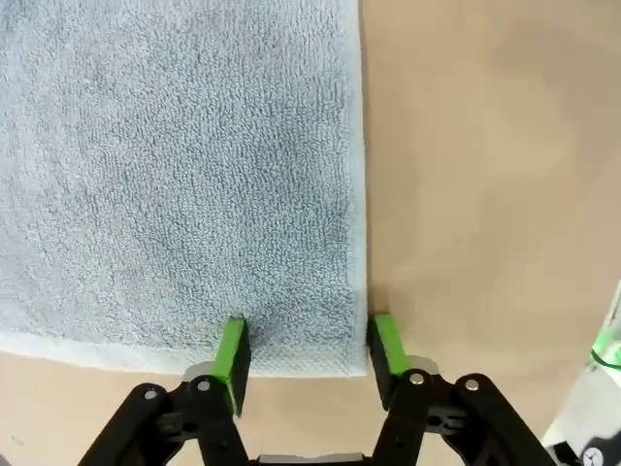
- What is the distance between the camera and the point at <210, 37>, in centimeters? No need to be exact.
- Roughly 11 centimeters.
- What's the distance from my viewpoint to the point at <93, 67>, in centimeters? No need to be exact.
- Roughly 11 centimeters.
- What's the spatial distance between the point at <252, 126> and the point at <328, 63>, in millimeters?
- Roughly 34 millimeters.
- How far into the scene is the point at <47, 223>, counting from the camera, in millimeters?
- Roughly 135 millimeters.
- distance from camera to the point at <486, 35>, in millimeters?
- Roughly 102 millimeters.
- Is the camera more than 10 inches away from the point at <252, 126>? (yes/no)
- No.
